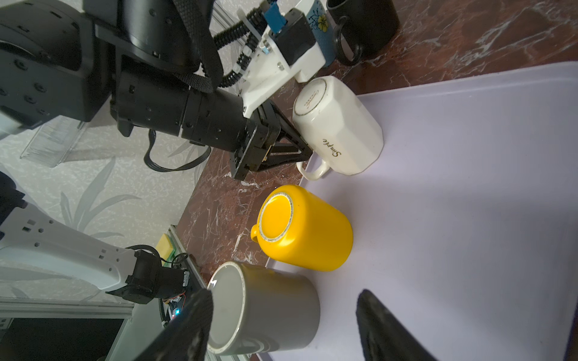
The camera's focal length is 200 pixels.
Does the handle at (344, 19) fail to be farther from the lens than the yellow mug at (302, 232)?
no

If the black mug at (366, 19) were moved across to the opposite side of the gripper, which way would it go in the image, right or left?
left

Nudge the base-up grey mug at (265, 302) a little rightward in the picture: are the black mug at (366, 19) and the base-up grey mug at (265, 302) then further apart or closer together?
closer together

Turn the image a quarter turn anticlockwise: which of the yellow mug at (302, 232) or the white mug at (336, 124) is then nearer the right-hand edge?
the yellow mug

